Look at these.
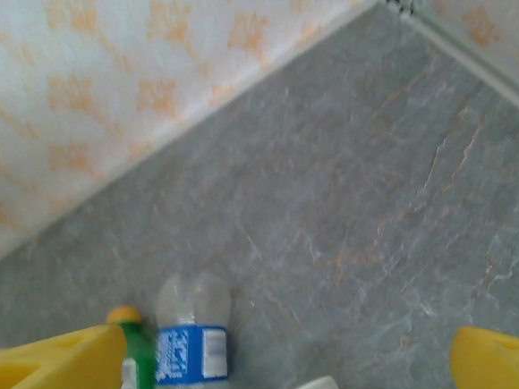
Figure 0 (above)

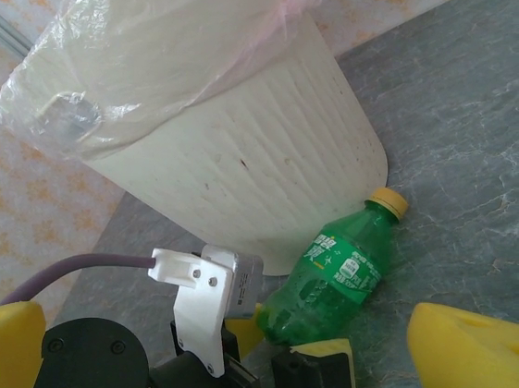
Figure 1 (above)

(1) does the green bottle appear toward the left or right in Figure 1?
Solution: right
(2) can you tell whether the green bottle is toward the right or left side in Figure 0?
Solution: left
